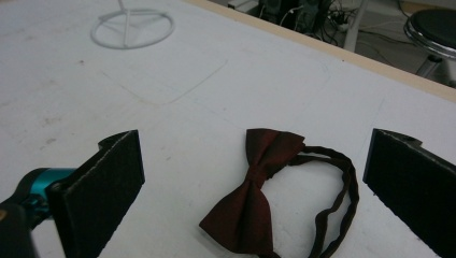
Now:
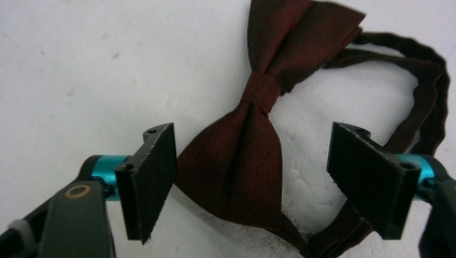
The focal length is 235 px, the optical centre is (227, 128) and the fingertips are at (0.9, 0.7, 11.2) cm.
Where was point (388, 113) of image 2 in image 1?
[331, 189]
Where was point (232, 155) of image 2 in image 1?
[241, 210]
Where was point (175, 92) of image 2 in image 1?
[204, 179]
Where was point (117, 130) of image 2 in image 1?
[166, 201]
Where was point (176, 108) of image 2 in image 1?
[205, 188]
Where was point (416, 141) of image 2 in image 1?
[349, 203]
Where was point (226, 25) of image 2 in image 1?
[233, 143]
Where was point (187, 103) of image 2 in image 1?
[211, 185]
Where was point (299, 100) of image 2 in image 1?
[277, 183]
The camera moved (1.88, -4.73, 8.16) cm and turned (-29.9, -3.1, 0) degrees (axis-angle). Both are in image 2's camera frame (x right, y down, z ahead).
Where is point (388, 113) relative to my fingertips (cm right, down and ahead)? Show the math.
In image 1: (331, 189)
Lens distortion: small
Without the rotation = (331, 189) rotated by (29.9, 3.1, 0) degrees = (347, 63)
Parallax in y = 63 − 113 = -50 px
Pixels from centre = 63 − 128 = -65 px
Depth = (focal length × move down − pixels from centre × move ahead) ÷ parallax = (235 × (-4.73) − (-65) × 8.16) ÷ (-50) = (-1111.55 − (-530.4)) ÷ (-50) = -581.15 ÷ (-50) = 11.6 cm
Right of the camera = (x − centre x) × depth ÷ focal length = (388 − 227) × 11.6 ÷ 235 = 7.9 cm
Down from the camera = (y − centre y) × depth ÷ focal length = (113 − 128) × 11.6 ÷ 235 = -0.7 cm
Offset = (right, down, depth) − fingertips = (7.9, -0.7, 11.6) − (0.9, 0.7, 11.2) = (7.0, -1.4, 0.4) cm
Is that point where the fingertips would close? no
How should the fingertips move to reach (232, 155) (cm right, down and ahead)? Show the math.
In image 1: (241, 210)
Lens distortion: small
Without the rotation = (241, 210) rotated by (29.9, 3.1, 0) degrees = (253, 84)
Parallax in y = 84 − 155 = -71 px
Pixels from centre = 84 − 128 = -44 px
Depth = (focal length × move down − pixels from centre × move ahead) ÷ parallax = (235 × (-4.73) − (-44) × 8.16) ÷ (-71) = (-1111.55 − (-359.04)) ÷ (-71) = -752.51 ÷ (-71) = 10.6 cm
Right of the camera = (x − centre x) × depth ÷ focal length = (232 − 227) × 10.6 ÷ 235 = 0.2 cm
Down from the camera = (y − centre y) × depth ÷ focal length = (155 − 128) × 10.6 ÷ 235 = 1.2 cm
Offset = (right, down, depth) − fingertips = (0.2, 1.2, 10.6) − (0.9, 0.7, 11.2) = (-0.7, 0.5, -0.6) cm
Is that point where the fingertips would close? yes
